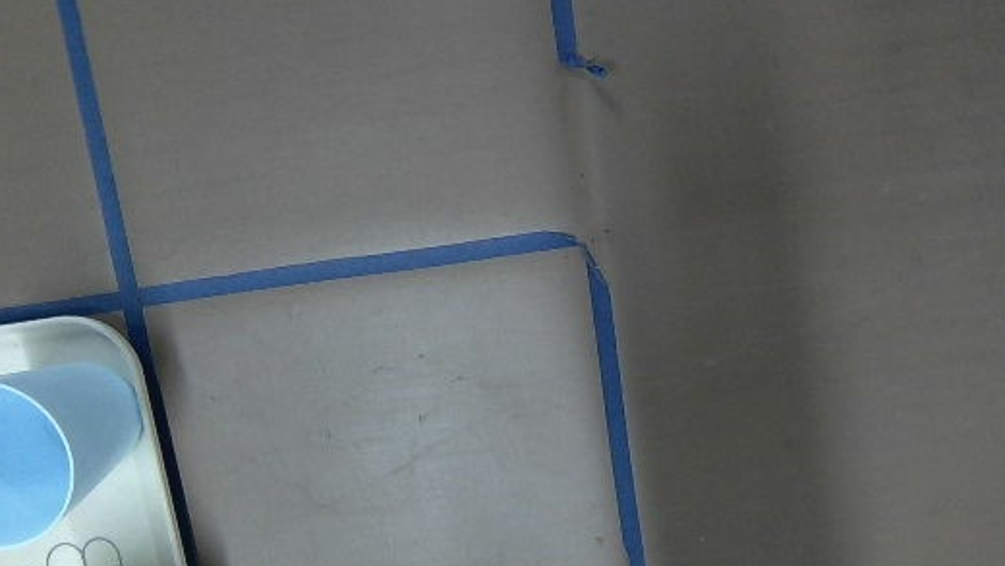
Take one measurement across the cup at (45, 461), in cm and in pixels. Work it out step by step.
True span ≈ 7.5 cm
Edges: (45, 367), (45, 532)
Span in pixels = 532 - 367 = 165 px
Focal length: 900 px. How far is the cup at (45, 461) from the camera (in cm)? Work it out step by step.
Distance from the camera = focal length · true span / span in pixels = 900 · 7.5 / 165 = 40.9 cm
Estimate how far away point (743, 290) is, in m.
0.457
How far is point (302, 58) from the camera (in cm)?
44.2
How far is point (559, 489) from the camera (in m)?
0.475
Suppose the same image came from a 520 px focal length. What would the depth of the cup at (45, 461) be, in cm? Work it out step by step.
Distance from the camera = focal length · true span / span in pixels = 520 · 7.5 / 165 = 23.6 cm
